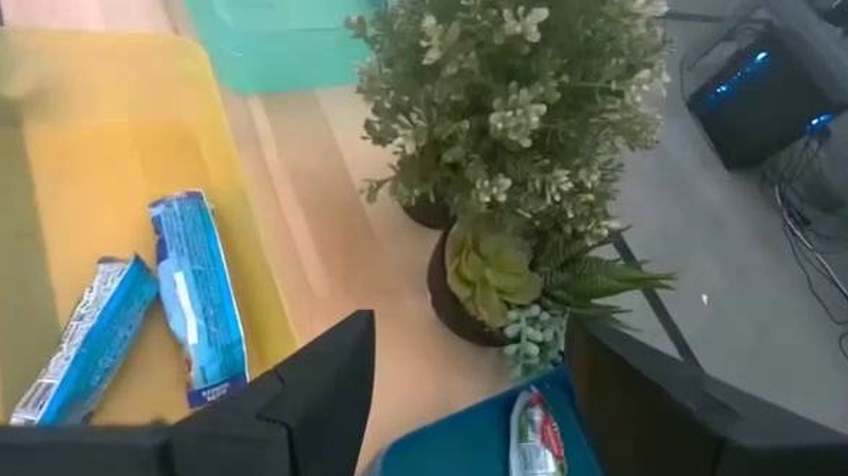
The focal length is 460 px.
Straight-line distance, gripper fingertips to the smooth translucent yellow tray located at (99, 128), in metres?
=> 0.323 m
